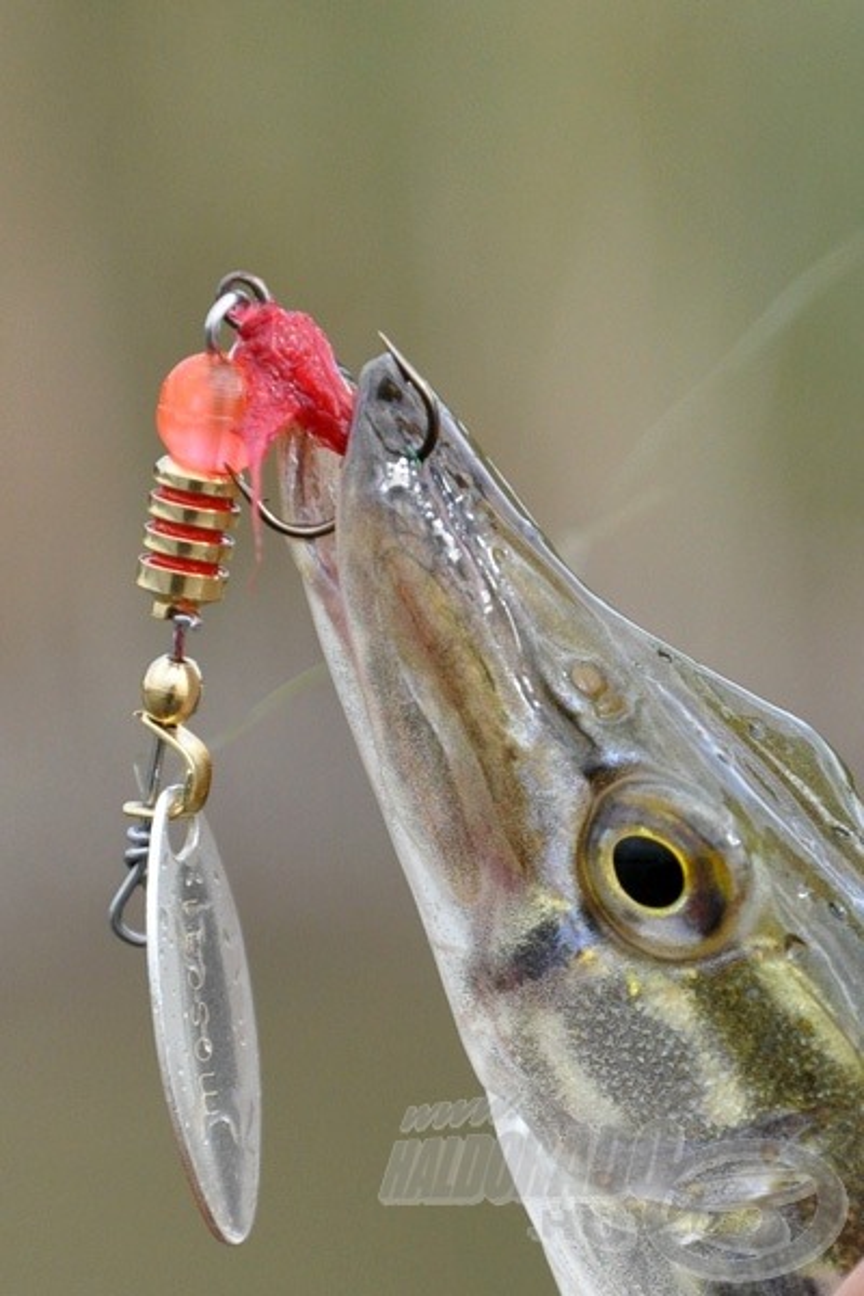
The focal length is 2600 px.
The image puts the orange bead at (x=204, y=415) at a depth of 0.16 m.
